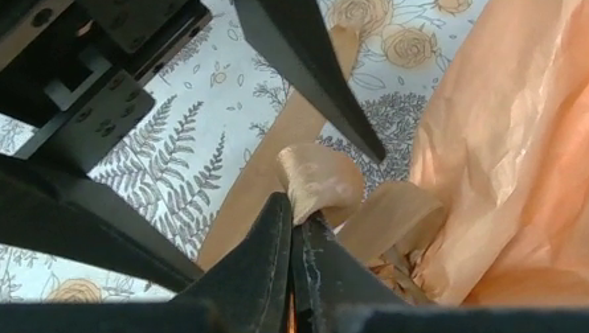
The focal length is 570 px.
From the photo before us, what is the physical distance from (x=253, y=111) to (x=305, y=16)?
163 millimetres

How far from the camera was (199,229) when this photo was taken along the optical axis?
0.313 meters

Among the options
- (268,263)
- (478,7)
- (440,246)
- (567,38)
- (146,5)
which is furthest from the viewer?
(478,7)

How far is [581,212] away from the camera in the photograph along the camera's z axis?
8.18 inches

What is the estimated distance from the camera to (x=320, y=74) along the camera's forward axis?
186mm

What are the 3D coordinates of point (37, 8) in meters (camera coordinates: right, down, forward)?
(-0.062, -0.038, 0.136)

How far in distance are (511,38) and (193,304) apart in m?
0.211

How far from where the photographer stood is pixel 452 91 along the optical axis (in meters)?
0.233

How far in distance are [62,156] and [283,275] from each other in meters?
0.125

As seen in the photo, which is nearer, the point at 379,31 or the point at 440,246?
the point at 440,246

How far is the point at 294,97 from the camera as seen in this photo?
1.065 feet

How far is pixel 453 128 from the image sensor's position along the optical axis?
22.6cm

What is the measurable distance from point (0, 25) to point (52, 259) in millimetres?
226

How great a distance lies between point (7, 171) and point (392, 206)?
132mm

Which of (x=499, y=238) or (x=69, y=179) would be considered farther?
(x=499, y=238)

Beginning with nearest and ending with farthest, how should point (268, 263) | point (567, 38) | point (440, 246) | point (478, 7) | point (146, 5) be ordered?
point (268, 263) → point (146, 5) → point (567, 38) → point (440, 246) → point (478, 7)

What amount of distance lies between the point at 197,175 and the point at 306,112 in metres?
0.071

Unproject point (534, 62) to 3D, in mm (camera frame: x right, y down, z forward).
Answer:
(86, -37, 203)

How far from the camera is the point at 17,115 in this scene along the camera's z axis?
177mm

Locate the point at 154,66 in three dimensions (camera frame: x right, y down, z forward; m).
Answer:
(-0.052, -0.037, 0.211)

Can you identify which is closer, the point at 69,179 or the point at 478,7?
the point at 69,179

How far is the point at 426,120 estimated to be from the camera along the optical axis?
24.1 cm

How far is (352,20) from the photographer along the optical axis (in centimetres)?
34.1
